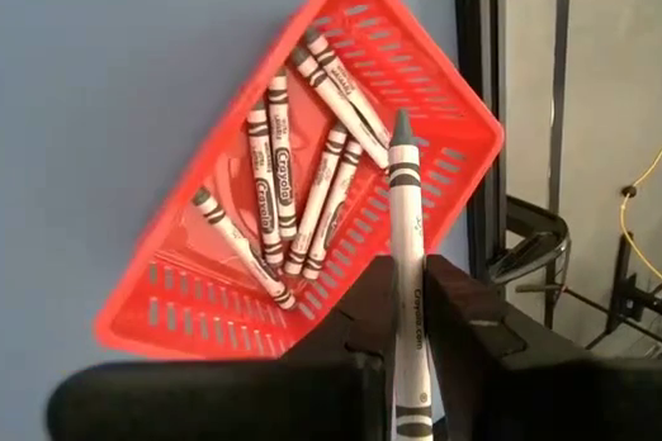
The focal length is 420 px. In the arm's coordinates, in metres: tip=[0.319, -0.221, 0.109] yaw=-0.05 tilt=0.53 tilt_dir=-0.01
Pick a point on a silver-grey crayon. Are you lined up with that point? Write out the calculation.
Silver-grey crayon: pixel (406, 226)
Where the gripper would land: (276, 184)
Offset right in the picture ≈ -0.003 m
Offset up in the picture ≈ 0.016 m (as if seen from straight overhead; perspective puts the point's pixel below the landing spot)
Picture right, in the arm's axes = (cos(yaw), sin(yaw)) = (cos(-0.05), sin(-0.05)) = (0.999, -0.050)
Picture up, in the arm's axes = (-sin(yaw), cos(yaw)) = (0.050, 0.999)
Move = offset right * picture right + offset up * picture up = -0.003 * (0.999, -0.050) + 0.016 * (0.050, 0.999) = (-0.002, 0.016) m
Goal = tip + move = (0.319, -0.221) + (-0.002, 0.016) = (0.317, -0.205) m
Length of the move = sqrt((-0.002)^2 + 0.016^2) = 0.016 m
Lined up (within 0.02 m)? 0.016 < 0.02, so yes
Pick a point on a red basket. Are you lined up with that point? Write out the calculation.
Red basket: pixel (168, 317)
Where the gripper would land: (276, 184)
Offset right in the picture ≈ -0.056 m
Offset up in the picture ≈ -0.039 m
Picture right, in the arm's axes = (cos(yaw), sin(yaw)) = (cos(-0.05), sin(-0.05)) = (0.999, -0.050)
Picture up, in the arm's axes = (-sin(yaw), cos(yaw)) = (0.050, 0.999)
Move = offset right * picture right + offset up * picture up = -0.056 * (0.999, -0.050) + (-0.039) * (0.050, 0.999) = (-0.058, -0.036) m
Goal = tip + move = (0.319, -0.221) + (-0.058, -0.036) = (0.261, -0.257) m
Length of the move = sqrt((-0.058)^2 + (-0.036)^2) = 0.068 m
Lined up (within 0.02 m)? 0.068 >= 0.02, so no
